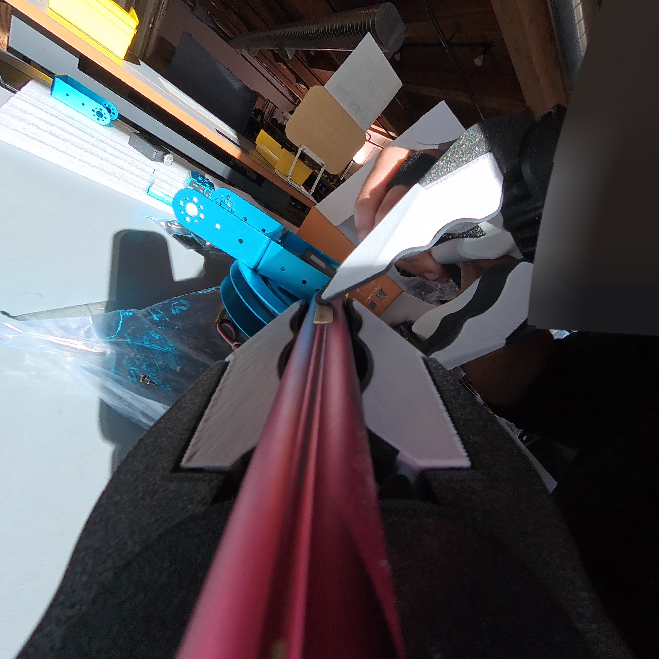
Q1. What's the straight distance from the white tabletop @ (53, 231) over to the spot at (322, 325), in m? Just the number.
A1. 0.243

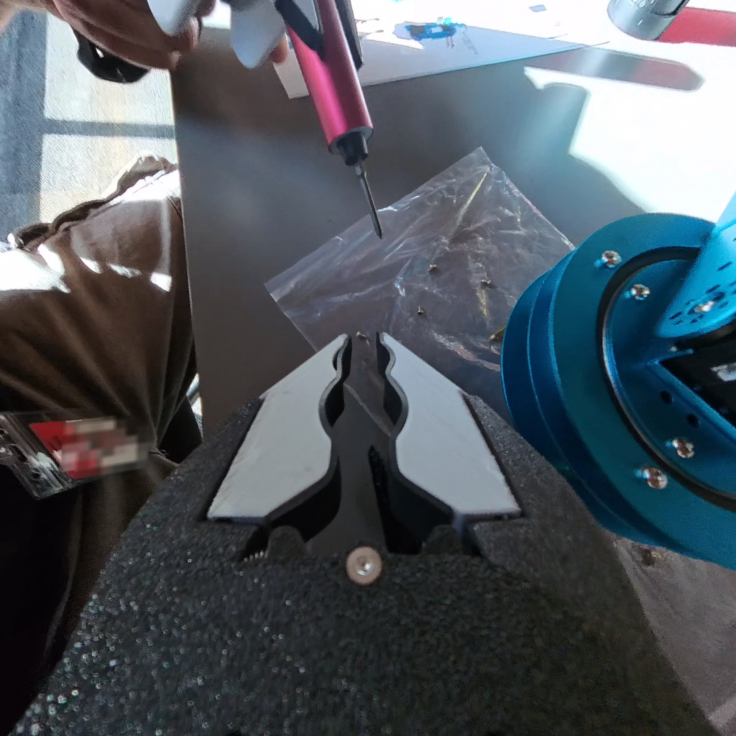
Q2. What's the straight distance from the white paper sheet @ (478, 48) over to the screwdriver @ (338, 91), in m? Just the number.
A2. 0.216

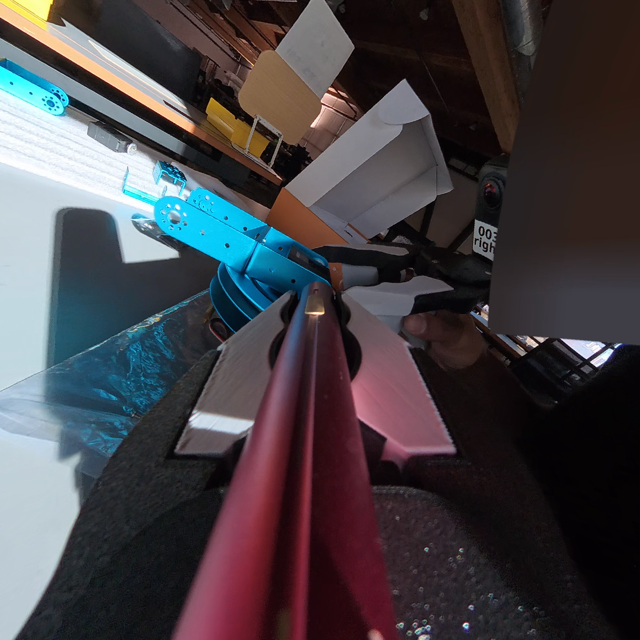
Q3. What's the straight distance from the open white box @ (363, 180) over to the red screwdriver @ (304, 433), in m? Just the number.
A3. 0.712

